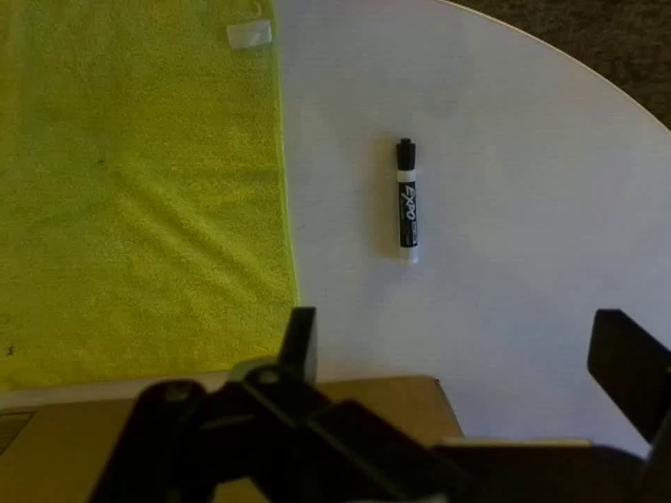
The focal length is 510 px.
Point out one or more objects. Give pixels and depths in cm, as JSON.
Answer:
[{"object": "white tag", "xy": [249, 33], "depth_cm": 44.1}, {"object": "marker", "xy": [407, 209], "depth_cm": 48.9}, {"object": "yellow cloth", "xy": [119, 175], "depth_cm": 47.4}]

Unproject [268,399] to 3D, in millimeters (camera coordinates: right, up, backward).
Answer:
(-14, -31, -107)

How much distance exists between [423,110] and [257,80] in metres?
0.151

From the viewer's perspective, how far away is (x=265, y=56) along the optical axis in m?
0.448

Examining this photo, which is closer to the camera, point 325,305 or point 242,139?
point 242,139

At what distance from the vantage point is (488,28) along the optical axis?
0.448 metres

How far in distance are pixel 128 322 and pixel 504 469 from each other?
0.496 metres

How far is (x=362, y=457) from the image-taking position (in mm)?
83

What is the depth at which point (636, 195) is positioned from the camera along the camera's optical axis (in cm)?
50.6

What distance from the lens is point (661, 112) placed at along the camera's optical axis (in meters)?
1.168

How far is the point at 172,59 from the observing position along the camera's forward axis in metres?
0.445

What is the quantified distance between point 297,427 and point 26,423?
1.790ft

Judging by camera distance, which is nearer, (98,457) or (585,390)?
(98,457)

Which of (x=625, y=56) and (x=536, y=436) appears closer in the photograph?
(x=536, y=436)

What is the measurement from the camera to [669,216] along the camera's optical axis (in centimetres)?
51.6

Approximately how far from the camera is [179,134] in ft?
1.527

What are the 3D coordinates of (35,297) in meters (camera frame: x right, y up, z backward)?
(-0.288, -0.044, -0.509)

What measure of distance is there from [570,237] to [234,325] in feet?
1.169
